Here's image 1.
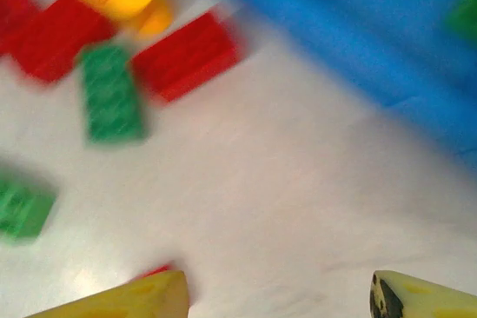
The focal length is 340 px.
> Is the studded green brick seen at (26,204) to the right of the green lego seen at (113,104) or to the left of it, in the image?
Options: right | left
left
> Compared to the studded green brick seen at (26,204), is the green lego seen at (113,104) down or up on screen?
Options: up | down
up
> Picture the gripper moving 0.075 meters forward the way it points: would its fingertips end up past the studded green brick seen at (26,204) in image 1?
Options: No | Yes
No
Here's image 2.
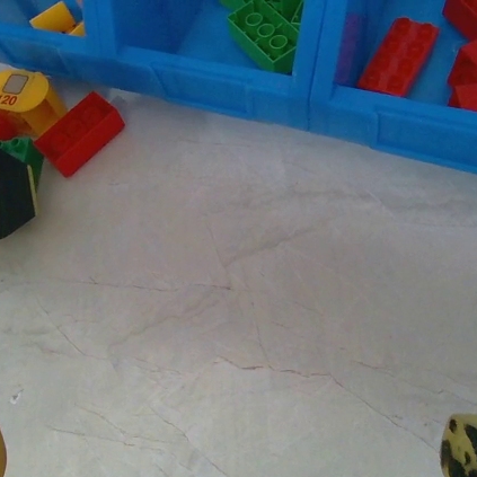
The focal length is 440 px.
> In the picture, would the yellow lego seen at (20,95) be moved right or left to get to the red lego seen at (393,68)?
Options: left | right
right
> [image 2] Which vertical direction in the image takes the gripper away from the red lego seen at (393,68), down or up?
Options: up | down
down
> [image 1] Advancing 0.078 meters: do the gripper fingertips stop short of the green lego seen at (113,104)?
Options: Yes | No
Yes
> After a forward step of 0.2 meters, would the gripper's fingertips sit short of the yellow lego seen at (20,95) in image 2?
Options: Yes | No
Yes
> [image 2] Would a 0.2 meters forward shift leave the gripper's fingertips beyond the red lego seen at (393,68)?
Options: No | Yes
No
